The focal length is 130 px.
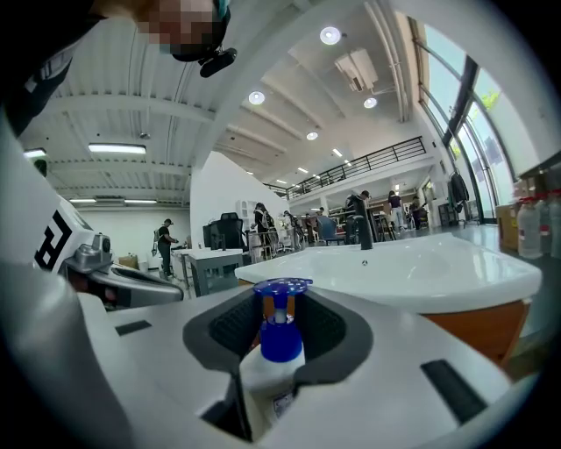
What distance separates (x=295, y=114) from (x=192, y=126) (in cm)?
530.6

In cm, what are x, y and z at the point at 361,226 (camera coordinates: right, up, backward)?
(27.6, -1.7, -42.0)

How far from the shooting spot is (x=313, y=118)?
5312 millimetres

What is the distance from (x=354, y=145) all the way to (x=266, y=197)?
16.057ft

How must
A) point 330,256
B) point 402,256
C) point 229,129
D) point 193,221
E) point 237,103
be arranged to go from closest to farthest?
point 402,256
point 330,256
point 237,103
point 193,221
point 229,129

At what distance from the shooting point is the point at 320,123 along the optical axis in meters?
5.636

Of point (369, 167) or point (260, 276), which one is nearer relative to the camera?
point (260, 276)

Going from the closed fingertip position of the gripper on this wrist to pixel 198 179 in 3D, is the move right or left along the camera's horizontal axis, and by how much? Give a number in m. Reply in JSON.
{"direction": "left", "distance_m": 2.079}

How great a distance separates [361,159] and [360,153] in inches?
13.63

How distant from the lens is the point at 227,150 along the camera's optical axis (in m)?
7.010

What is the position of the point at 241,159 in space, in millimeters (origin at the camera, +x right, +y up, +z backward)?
(-2671, 4125, -8001)

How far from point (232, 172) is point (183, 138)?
225.0 cm

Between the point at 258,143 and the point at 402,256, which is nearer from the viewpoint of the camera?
the point at 402,256

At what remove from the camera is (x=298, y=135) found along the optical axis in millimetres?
6596

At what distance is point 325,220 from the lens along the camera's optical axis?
211.6 centimetres

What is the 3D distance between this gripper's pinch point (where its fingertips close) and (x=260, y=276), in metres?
0.207

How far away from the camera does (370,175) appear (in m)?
4.804

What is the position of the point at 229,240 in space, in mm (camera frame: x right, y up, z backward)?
(-1003, -356, -2391)

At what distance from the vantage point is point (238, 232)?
8.273ft

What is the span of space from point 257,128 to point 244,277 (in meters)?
7.574

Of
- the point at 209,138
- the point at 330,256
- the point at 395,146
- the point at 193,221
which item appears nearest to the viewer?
the point at 330,256

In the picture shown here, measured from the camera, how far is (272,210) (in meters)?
5.306

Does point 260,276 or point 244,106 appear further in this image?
point 244,106

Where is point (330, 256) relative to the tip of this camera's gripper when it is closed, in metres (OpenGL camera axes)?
(0.185, -0.074, -0.353)

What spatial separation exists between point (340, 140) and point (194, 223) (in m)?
7.154

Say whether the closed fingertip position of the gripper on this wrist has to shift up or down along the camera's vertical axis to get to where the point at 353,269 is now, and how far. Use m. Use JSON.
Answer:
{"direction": "down", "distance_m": 0.101}

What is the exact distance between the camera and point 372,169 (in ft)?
15.674
